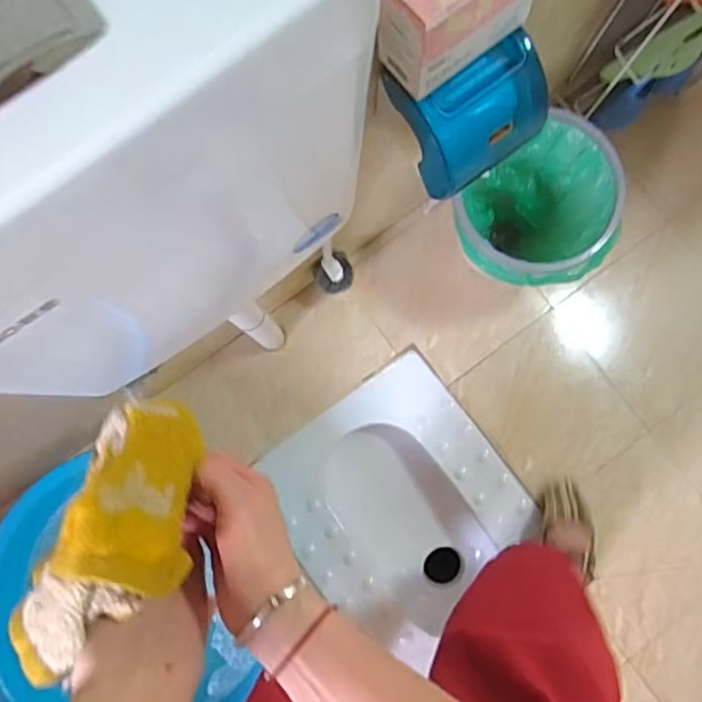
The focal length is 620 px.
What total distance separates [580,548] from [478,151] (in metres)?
0.755

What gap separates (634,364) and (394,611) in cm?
65.2

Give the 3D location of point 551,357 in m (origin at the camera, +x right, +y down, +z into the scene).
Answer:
(0.392, 0.013, 1.204)

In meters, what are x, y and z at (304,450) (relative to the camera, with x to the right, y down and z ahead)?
(-0.089, 0.191, 1.179)

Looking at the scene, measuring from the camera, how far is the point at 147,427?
381 millimetres

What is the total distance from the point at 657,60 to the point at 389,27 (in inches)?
23.21

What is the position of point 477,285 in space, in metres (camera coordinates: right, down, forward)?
(0.247, -0.129, 1.205)

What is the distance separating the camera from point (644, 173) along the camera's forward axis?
1.197 m

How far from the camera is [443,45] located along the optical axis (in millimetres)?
531

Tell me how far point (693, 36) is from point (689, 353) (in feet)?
1.881

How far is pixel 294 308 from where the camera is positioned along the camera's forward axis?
1.195 meters

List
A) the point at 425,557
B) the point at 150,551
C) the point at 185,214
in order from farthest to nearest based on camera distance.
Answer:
1. the point at 425,557
2. the point at 185,214
3. the point at 150,551

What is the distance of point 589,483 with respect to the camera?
3.817 ft

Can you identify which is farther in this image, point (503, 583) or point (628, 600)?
point (628, 600)

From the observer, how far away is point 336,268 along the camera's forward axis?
110.5 cm

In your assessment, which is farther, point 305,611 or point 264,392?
point 264,392

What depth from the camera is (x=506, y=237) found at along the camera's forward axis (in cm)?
119.1

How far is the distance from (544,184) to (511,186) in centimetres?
8.0

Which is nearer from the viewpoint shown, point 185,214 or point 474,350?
point 185,214

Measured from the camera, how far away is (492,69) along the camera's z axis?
0.608m

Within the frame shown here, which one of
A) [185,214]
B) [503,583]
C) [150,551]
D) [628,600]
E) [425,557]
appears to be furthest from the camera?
[425,557]

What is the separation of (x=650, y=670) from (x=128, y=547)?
1.150 meters

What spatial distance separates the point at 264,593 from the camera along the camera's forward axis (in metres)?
0.347
